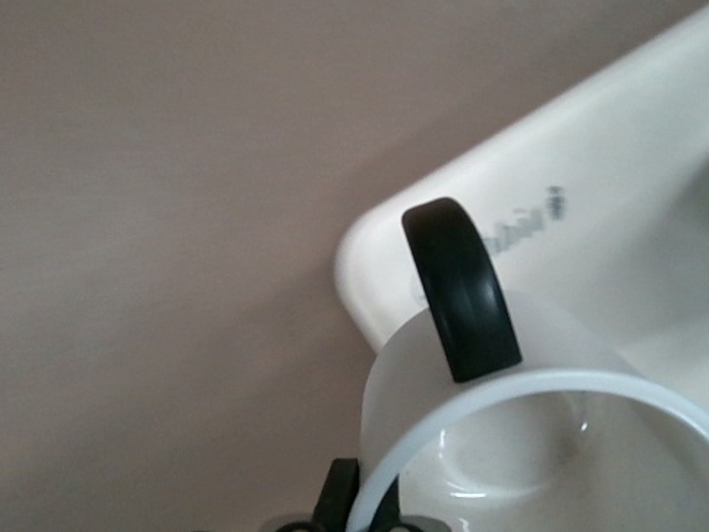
<question>Stretching a string straight from the camera to each, which of the cup or the black handle needs less string?</question>
<answer>the black handle</answer>
<question>Flicking between left and right images of a stereo camera here, which would appear to jump more: the black handle or the cup?</question>
<answer>the black handle</answer>
<question>If you guide a person sharing the camera's view toward the cup by clock directions, with 12 straight ahead, is it closer to 9 o'clock or 3 o'clock?</question>
<answer>3 o'clock</answer>
